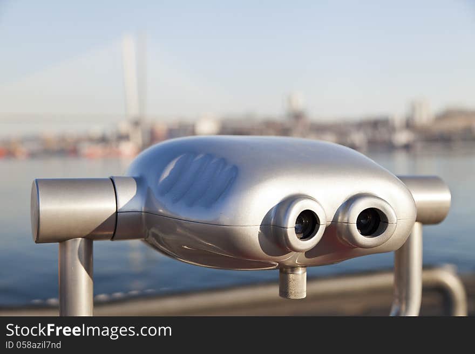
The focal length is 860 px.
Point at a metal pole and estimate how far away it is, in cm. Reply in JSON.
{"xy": [408, 275], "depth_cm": 117.7}
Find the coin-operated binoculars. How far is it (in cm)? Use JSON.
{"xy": [242, 214], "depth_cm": 87.3}
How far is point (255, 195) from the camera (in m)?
0.880
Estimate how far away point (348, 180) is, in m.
0.919
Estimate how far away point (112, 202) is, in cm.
98.0
